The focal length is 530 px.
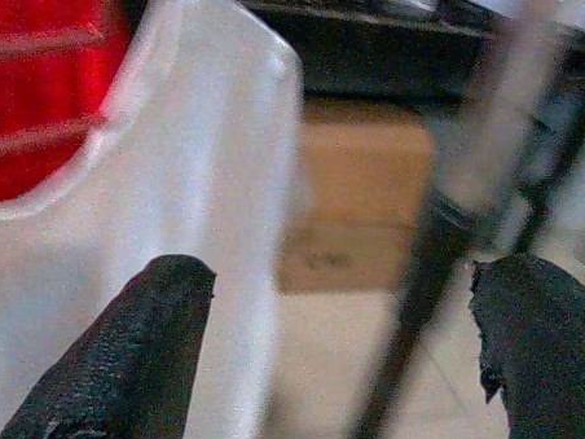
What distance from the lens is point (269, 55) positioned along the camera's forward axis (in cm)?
30.0

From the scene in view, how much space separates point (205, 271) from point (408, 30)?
0.956 metres

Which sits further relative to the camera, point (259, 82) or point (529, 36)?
point (259, 82)

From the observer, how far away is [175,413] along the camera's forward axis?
8.2cm

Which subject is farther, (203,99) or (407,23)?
(407,23)

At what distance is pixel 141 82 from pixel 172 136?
34mm

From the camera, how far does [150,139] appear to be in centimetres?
27.8

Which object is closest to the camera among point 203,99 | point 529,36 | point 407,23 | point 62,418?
point 62,418

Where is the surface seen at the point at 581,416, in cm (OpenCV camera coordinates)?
(3.7, 2.5, 6.6)

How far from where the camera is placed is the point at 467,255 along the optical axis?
0.227 meters

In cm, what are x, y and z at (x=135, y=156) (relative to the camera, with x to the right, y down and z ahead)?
(-8.2, -3.3, 27.6)

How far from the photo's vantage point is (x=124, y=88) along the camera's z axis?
26.0cm

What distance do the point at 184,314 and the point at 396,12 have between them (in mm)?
1004

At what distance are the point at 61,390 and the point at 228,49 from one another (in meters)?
0.250

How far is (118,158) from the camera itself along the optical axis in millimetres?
271

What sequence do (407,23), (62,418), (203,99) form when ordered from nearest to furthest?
(62,418), (203,99), (407,23)

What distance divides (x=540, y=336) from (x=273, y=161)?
26.5 cm

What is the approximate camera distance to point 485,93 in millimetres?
197

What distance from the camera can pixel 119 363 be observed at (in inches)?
2.59

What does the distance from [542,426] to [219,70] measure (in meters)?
0.253

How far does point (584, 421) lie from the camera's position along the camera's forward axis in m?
0.066

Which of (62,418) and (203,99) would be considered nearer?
(62,418)

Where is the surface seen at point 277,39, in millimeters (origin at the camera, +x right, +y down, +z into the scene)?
(-8, -102, 298)
